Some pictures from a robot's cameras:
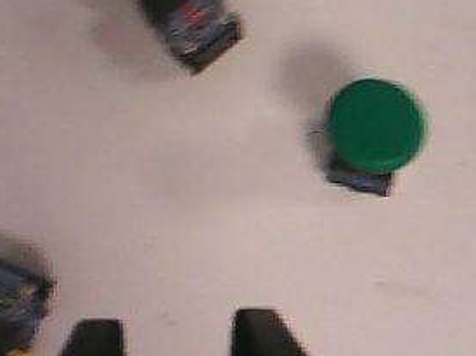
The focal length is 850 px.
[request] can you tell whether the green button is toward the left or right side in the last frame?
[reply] right
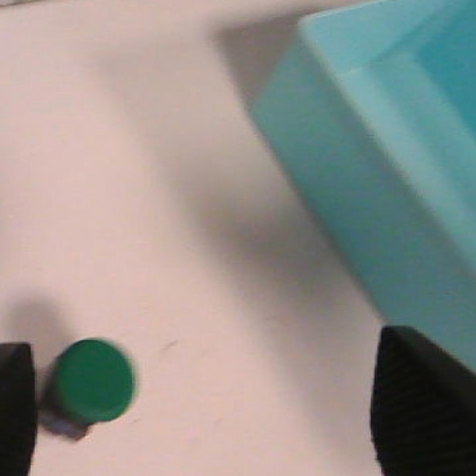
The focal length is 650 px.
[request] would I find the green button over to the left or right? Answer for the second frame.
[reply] left
